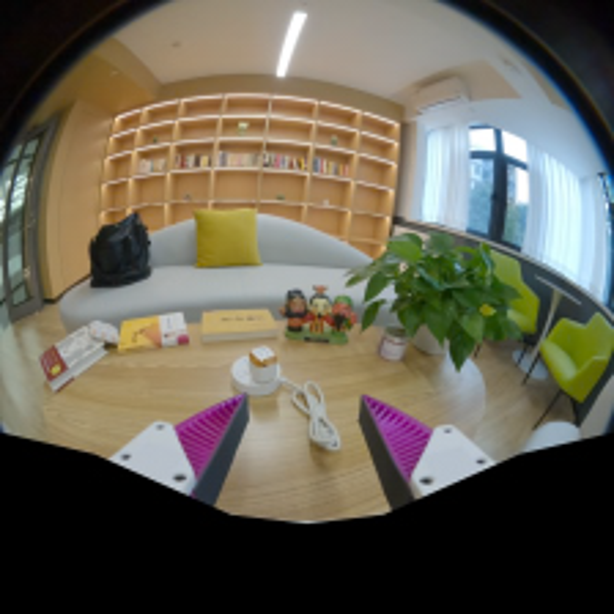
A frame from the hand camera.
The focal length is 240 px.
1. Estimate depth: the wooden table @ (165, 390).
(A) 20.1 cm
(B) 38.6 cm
B
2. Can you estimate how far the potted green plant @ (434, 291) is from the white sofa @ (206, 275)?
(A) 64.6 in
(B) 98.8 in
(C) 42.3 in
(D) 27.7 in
C
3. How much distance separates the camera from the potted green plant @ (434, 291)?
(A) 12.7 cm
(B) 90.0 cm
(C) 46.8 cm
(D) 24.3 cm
C
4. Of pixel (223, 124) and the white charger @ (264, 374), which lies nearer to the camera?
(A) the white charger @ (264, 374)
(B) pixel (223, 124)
A
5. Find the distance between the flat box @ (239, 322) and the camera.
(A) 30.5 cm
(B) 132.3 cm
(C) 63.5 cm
C
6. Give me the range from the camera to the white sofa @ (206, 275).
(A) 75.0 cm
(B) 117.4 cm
B
